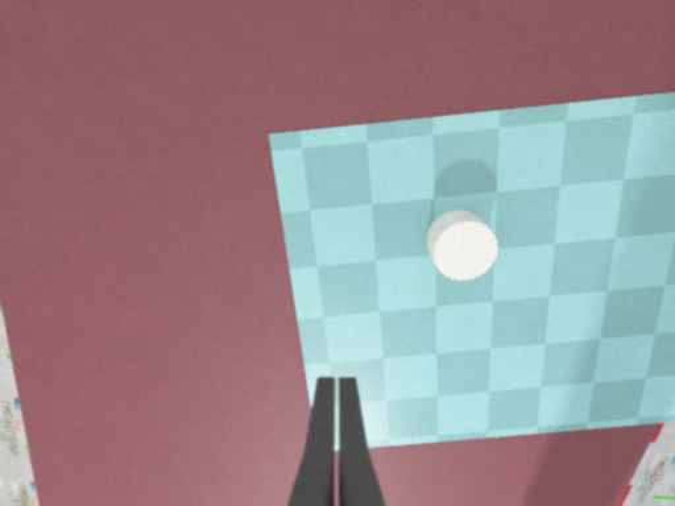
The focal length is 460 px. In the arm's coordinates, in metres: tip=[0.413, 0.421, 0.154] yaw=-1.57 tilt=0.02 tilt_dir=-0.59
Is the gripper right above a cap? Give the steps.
Cap: at (462, 245)
Where the gripper would land: (333, 212)
Error right in the image ≈ 0.080 m
Error up in the image ≈ -0.015 m
Image right, in the arm's axes = (cos(yaw), sin(yaw)) = (cos(-1.57), sin(-1.57)) = (0.001, -1.000)
Image up, in the arm's axes = (-sin(yaw), cos(yaw)) = (1.000, 0.001)
Move = error right × image right + error up × image up = 0.080 × (0.001, -1.000) + (-0.015) × (1.000, 0.001) = (-0.015, -0.080) m
New position = tip + move = (0.413, 0.421) + (-0.015, -0.080) = (0.398, 0.341) m
Length of the move = √((-0.015)² + (-0.080)²) = 0.081 m
Lined up (within 0.02 m)? 0.081 ≥ 0.02, so no
